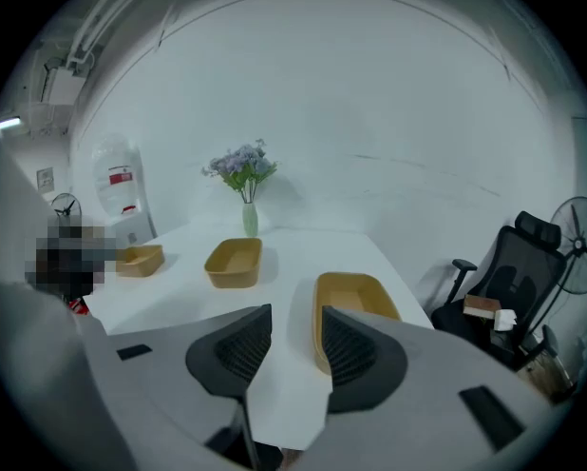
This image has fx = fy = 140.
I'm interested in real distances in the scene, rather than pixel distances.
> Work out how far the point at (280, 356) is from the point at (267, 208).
They're about 545mm apart.
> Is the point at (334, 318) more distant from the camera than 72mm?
Yes
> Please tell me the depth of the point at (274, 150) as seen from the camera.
Maybe 522mm.
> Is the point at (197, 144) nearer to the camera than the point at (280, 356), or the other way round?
The point at (280, 356) is in front.
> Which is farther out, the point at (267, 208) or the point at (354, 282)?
The point at (267, 208) is deeper.
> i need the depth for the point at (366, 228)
Somewhere near 580mm.
